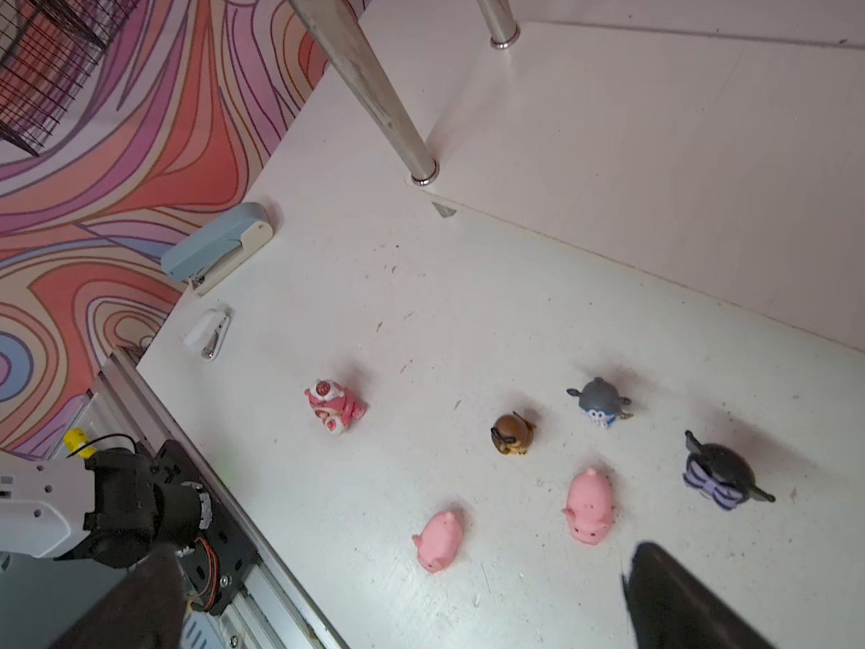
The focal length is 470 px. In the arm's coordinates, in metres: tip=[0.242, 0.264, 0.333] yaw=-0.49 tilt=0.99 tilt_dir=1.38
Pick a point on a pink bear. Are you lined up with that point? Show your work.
Pink bear: pixel (587, 512)
Where the gripper would land if lowered vertically: (582, 562)
Error right in the image ~ 0.011 m
Error up in the image ~ 0.031 m
Image right, in the arm's axes = (cos(yaw), sin(yaw)) = (cos(-0.49), sin(-0.49)) = (0.882, -0.471)
Image up, in the arm's axes = (-sin(yaw), cos(yaw)) = (0.471, 0.882)
Move = error right * image right + error up * image up = 0.011 * (0.882, -0.471) + 0.031 * (0.471, 0.882) = (0.024, 0.022) m
Goal = tip + move = (0.242, 0.264) + (0.024, 0.022) = (0.266, 0.286) m
Length of the move = sqrt(0.024**2 + 0.022**2) = 0.033 m
Lined up (within 0.02 m)? 0.033 >= 0.02, so no
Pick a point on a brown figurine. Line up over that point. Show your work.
Brown figurine: pixel (511, 433)
Where the gripper would land if lowered vertically: (582, 562)
Error right in the image ~ -0.037 m
Error up in the image ~ 0.086 m
Image right, in the arm's axes = (cos(yaw), sin(yaw)) = (cos(-0.49), sin(-0.49)) = (0.882, -0.471)
Image up, in the arm's axes = (-sin(yaw), cos(yaw)) = (0.471, 0.882)
Move = error right * image right + error up * image up = -0.037 * (0.882, -0.471) + 0.086 * (0.471, 0.882) = (0.008, 0.093) m
Goal = tip + move = (0.242, 0.264) + (0.008, 0.093) = (0.250, 0.357) m
Length of the move = sqrt(0.008**2 + 0.093**2) = 0.093 m
Lined up before moving (within 0.02 m)? 0.093 >= 0.02, so no
